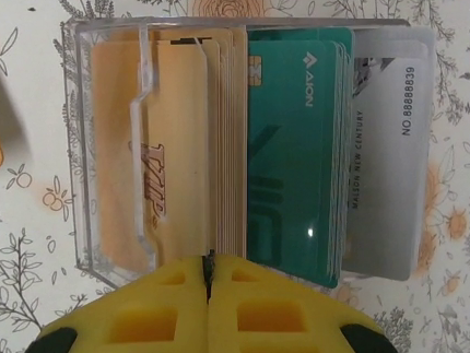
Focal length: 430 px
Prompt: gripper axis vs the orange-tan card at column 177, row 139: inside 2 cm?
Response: Yes

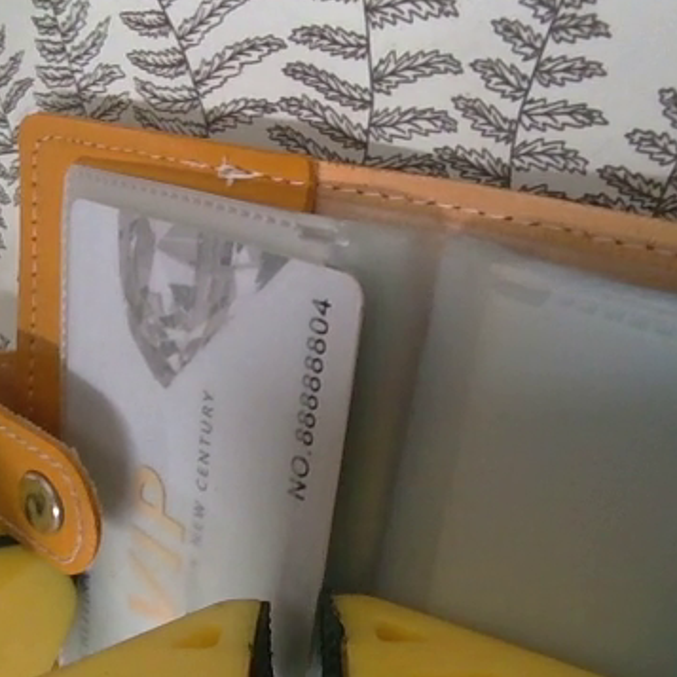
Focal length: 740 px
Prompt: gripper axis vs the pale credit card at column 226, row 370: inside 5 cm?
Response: Yes

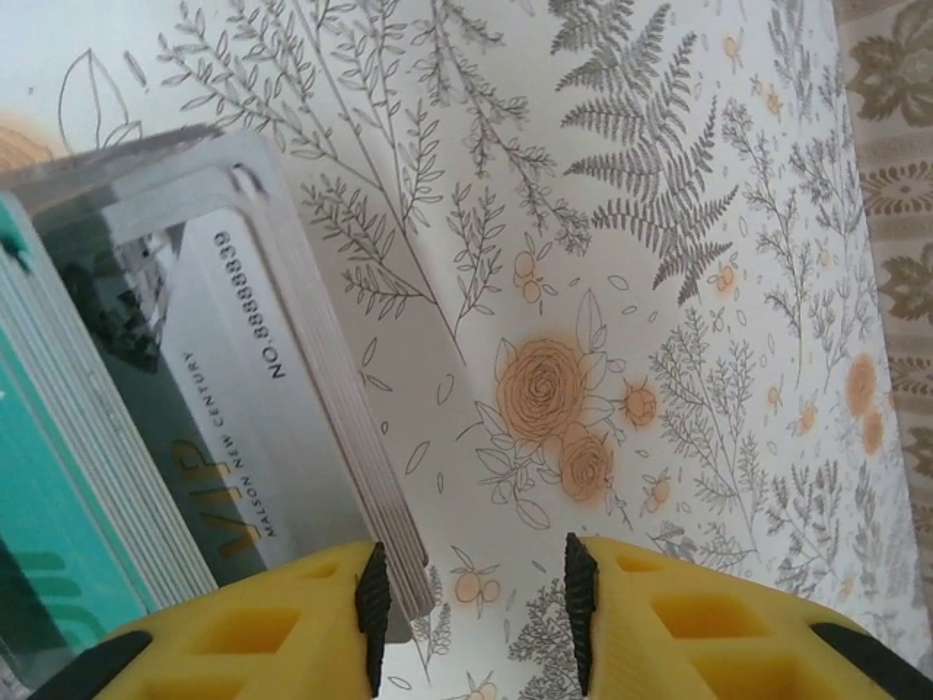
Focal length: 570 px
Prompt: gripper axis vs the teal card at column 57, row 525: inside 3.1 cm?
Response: No

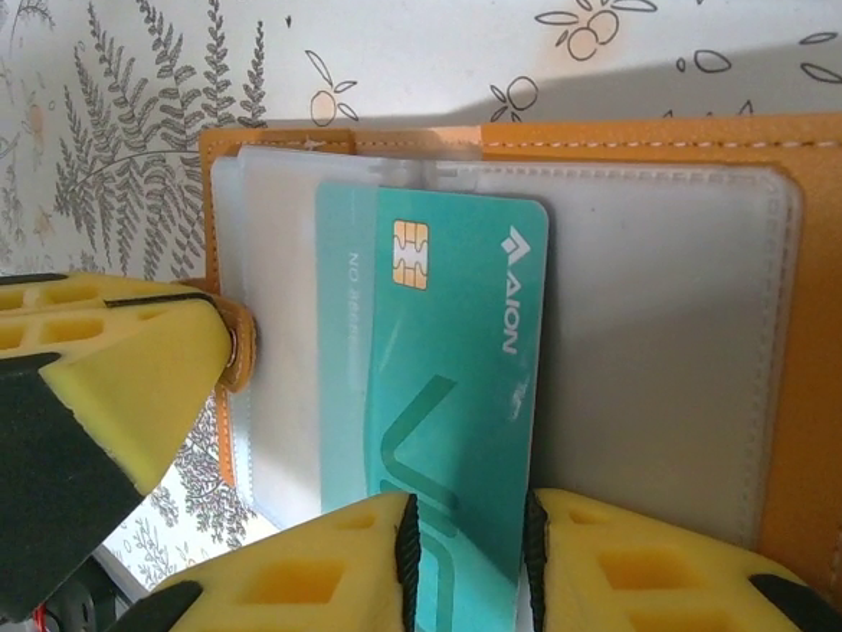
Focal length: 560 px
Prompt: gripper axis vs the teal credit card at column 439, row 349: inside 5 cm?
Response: Yes

